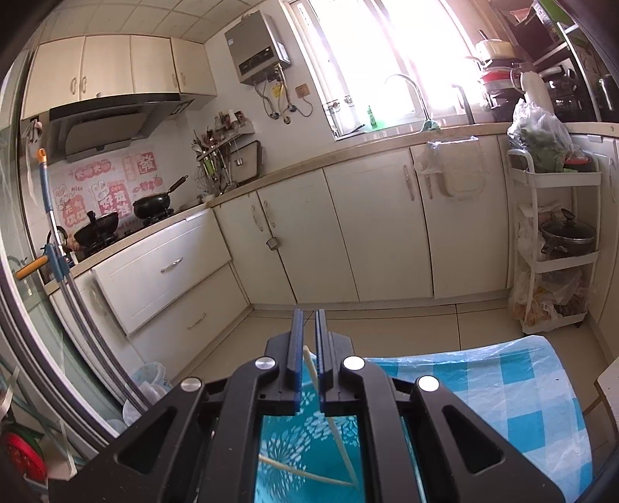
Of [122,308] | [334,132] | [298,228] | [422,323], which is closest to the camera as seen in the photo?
[122,308]

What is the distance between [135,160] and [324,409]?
1937mm

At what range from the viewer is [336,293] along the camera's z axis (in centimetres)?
120.3

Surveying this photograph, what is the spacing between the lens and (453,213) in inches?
30.87

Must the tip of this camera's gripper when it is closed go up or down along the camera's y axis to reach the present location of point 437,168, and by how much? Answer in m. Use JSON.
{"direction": "up", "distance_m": 0.330}

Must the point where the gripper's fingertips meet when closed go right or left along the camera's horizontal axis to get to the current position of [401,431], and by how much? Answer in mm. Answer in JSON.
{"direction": "right", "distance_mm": 23}

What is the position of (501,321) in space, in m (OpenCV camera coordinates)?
(0.811, 0.264, 0.737)

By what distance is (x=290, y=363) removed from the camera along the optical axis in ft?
0.268

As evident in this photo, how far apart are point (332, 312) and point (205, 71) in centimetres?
206.9

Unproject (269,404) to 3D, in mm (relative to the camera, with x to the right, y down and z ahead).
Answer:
(-13, 47, 66)

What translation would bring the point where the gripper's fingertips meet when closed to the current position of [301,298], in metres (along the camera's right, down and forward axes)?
(-0.046, 0.185, 1.191)

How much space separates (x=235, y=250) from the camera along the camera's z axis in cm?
135.3

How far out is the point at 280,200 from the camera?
3.579 feet

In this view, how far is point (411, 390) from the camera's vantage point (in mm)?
70

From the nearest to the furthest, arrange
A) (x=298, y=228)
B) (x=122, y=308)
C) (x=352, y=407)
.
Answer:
(x=352, y=407) → (x=122, y=308) → (x=298, y=228)

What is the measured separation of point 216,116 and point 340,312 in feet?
5.647

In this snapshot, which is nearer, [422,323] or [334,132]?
[422,323]

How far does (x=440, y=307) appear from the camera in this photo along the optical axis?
99.7cm

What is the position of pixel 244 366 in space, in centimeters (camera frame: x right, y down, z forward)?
(-2.3, 3.8, 7.7)

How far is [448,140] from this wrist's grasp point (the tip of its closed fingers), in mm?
803

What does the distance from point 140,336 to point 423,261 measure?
1.301m

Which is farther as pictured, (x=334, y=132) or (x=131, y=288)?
(x=334, y=132)

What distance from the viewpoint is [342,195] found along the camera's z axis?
3.156 ft

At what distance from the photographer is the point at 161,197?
3.951 feet

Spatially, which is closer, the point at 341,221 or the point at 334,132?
the point at 341,221

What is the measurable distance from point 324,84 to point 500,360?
1.650m

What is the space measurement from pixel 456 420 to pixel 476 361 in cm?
31.7
